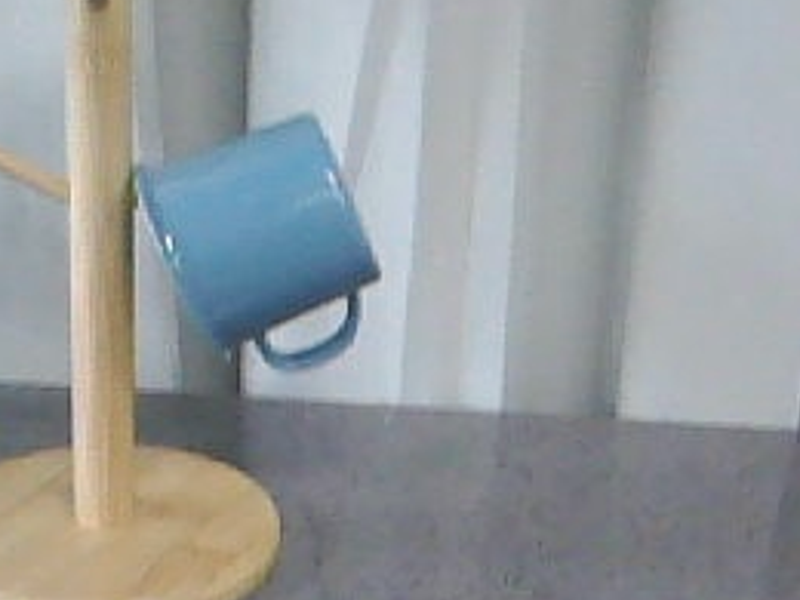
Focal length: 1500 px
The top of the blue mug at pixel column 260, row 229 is 0.165 m above the work surface.
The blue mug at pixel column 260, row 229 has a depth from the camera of 0.524 m.
